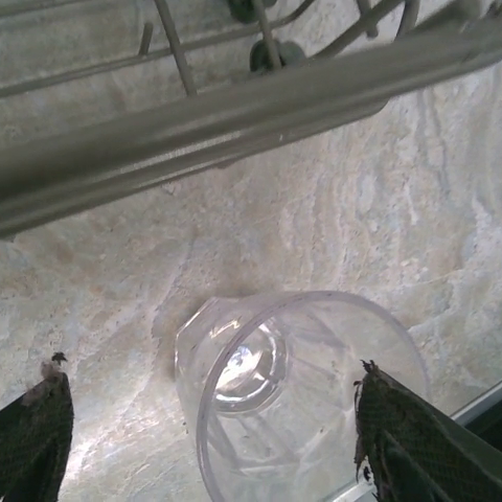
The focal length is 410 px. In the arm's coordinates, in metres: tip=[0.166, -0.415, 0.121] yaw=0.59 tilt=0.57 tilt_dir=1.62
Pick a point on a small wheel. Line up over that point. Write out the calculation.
Small wheel: pixel (290, 51)
Going straight down, the gripper lands at: (144, 322)
Error right in the picture: about 0.063 m
Error up in the picture: about 0.127 m
Picture right, in the arm's axes = (cos(yaw), sin(yaw)) = (cos(0.59), sin(0.59)) = (0.831, 0.556)
Picture up, in the arm's axes = (-sin(yaw), cos(yaw)) = (-0.556, 0.831)
Move = error right * picture right + error up * picture up = 0.063 * (0.831, 0.556) + 0.127 * (-0.556, 0.831) = (-0.018, 0.141) m
Goal = tip + move = (0.166, -0.415) + (-0.018, 0.141) = (0.148, -0.274) m
Length of the move = sqrt((-0.018)^2 + 0.141^2) = 0.142 m
Lined up before the move (within 0.02 m)? 0.142 >= 0.02, so no
